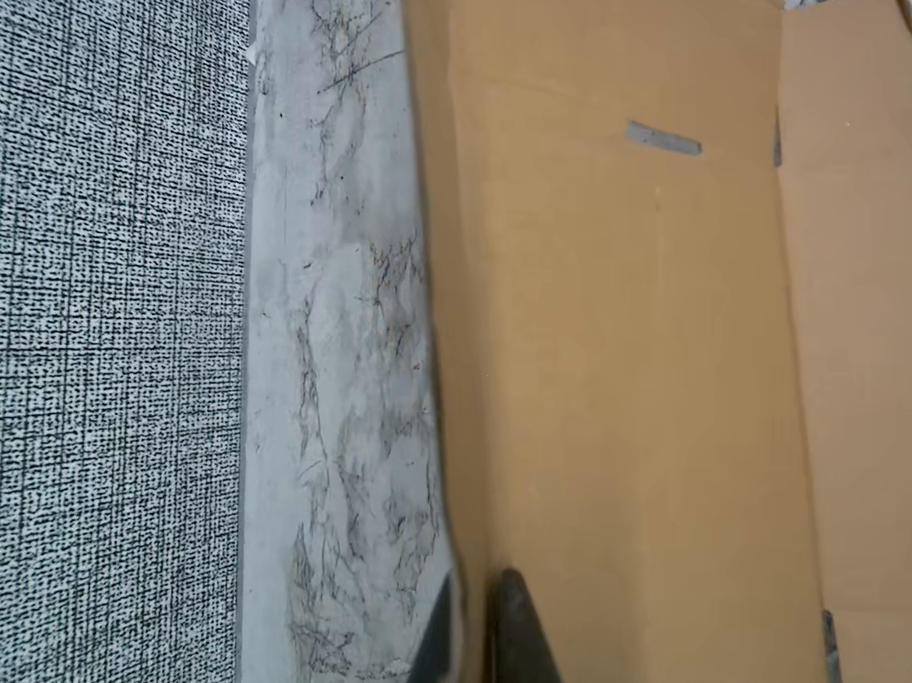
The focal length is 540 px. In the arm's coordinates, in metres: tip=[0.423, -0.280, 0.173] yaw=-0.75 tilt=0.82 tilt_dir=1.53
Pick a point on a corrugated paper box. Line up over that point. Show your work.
Corrugated paper box: pixel (853, 382)
Spot straight below the gripper: (691, 464)
Gap right in the picture ~ 0.057 m
Gap up in the picture ~ 0.031 m
Picture right, in the arm's axes = (cos(yaw), sin(yaw)) = (cos(-0.75), sin(-0.75)) = (0.732, -0.682)
Picture up, in the arm's axes = (-sin(yaw), cos(yaw)) = (0.682, 0.732)
Move = gap right * picture right + gap up * picture up = 0.057 * (0.732, -0.682) + 0.031 * (0.682, 0.732) = (0.063, -0.016) m
Target = tip + move = (0.423, -0.280) + (0.063, -0.016) = (0.486, -0.296) m
Distance to move = sqrt(0.063**2 + (-0.016)**2) = 0.065 m
Already lined up (within 0.02 m)? 0.065 >= 0.02, so no
